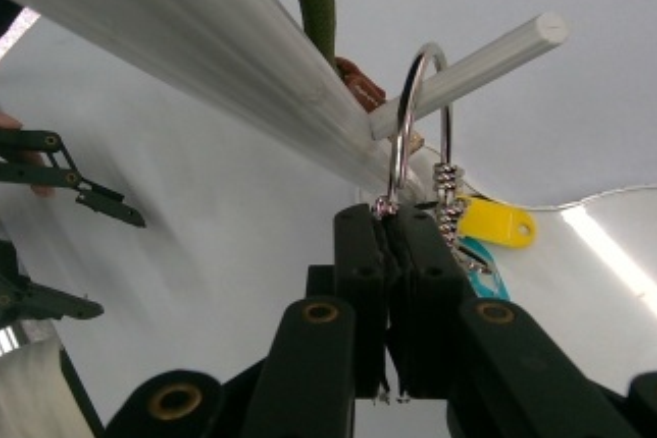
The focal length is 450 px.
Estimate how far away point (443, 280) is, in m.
0.077
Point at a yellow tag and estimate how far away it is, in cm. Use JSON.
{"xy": [496, 221], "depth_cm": 21.9}
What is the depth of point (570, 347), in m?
0.213
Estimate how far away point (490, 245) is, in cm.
22.9
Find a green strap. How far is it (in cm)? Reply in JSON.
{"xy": [313, 13], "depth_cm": 8.4}
